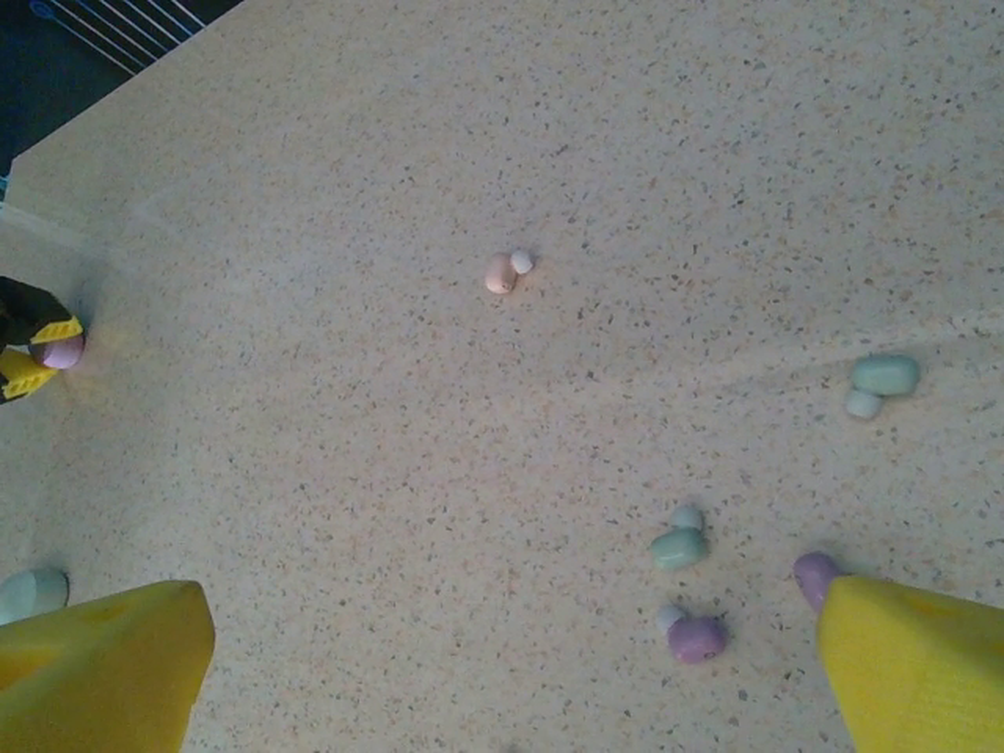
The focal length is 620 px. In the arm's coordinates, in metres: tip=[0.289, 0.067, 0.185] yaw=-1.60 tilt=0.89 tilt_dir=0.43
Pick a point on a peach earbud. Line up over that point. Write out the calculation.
Peach earbud: pixel (501, 273)
Spot straight below the gripper: (729, 591)
Error right in the image ≈ -0.093 m
Error up in the image ≈ 0.155 m
Image right, in the arm's axes = (cos(yaw), sin(yaw)) = (cos(-1.60), sin(-1.60)) = (-0.029, -1.000)
Image up, in the arm's axes = (-sin(yaw), cos(yaw)) = (1.000, -0.029)
Move = error right * image right + error up * image up = -0.093 * (-0.029, -1.000) + 0.155 * (1.000, -0.029) = (0.158, 0.089) m
New position = tip + move = (0.289, 0.067) + (0.158, 0.089) = (0.447, 0.156) m
Distance to move = sqrt(0.158^2 + 0.089^2) = 0.181 m
Lined up before the move (within 0.02 m)? 0.181 >= 0.02, so no
